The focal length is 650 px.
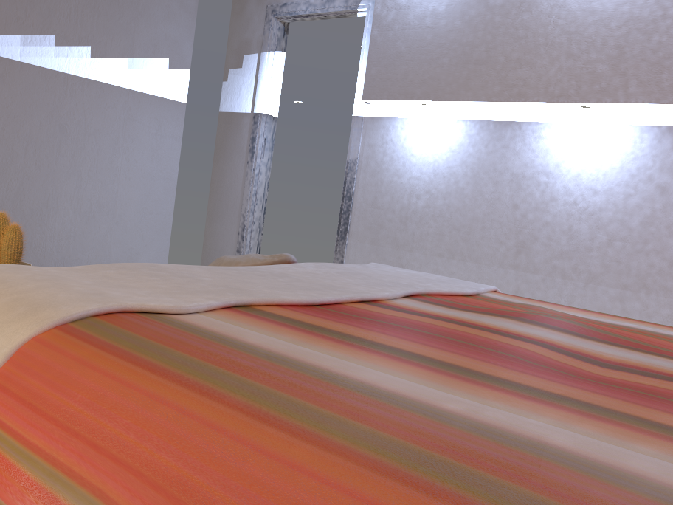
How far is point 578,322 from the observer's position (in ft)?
5.47

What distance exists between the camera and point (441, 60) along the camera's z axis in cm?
372

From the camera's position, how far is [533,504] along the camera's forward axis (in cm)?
60

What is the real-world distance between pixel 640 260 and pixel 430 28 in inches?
67.7

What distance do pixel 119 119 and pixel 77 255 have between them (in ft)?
3.18

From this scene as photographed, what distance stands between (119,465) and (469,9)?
135 inches

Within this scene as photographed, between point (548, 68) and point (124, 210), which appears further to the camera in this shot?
point (124, 210)

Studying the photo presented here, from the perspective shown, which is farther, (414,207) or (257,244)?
(257,244)

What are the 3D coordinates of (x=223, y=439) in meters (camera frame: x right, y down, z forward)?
(-0.13, 0.21, 0.73)

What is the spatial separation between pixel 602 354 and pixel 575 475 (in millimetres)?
794

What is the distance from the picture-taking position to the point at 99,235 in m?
4.49

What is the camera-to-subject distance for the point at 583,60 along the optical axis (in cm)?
324

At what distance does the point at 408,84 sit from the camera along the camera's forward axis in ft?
12.6

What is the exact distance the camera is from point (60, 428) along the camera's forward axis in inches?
32.8

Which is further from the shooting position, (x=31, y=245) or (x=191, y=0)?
(x=191, y=0)

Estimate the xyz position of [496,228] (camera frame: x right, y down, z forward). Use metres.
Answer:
(0.91, -0.14, 3.74)

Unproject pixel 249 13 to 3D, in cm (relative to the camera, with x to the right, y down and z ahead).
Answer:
(-67, -183, 498)

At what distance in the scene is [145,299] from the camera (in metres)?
1.21

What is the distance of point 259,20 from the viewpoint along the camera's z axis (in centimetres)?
492

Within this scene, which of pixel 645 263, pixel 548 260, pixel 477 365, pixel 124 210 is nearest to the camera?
pixel 477 365

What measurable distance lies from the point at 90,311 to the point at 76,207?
3521mm

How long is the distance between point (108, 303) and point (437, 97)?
2.94 meters

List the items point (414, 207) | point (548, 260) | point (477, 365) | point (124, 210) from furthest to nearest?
point (124, 210) > point (414, 207) > point (548, 260) > point (477, 365)
